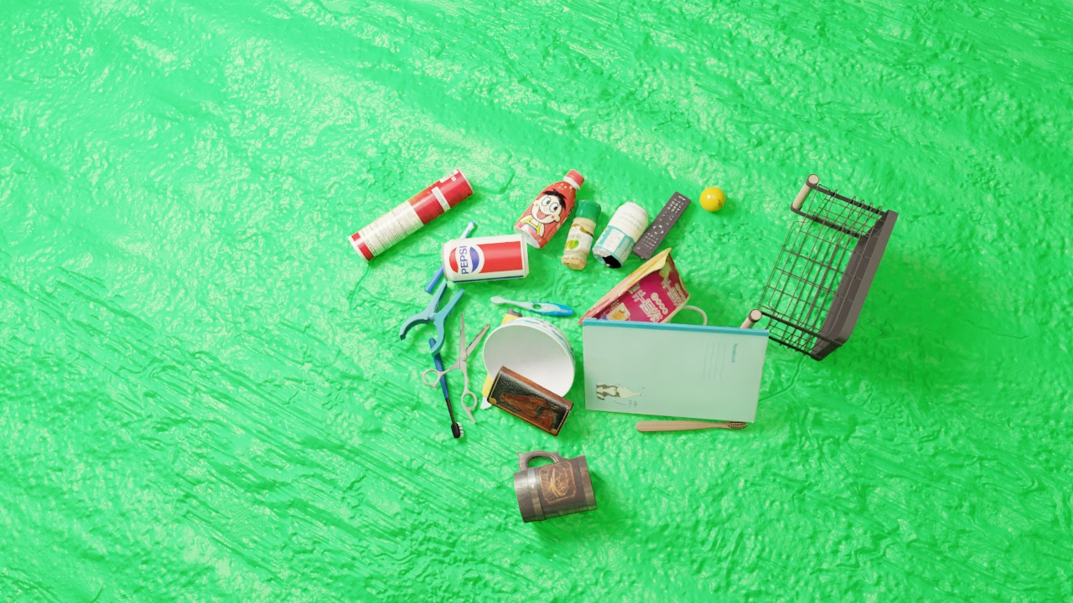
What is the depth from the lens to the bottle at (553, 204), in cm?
124.9
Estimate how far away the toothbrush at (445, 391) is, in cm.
120.4
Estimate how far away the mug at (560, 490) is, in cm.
113.0
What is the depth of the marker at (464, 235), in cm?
126.6
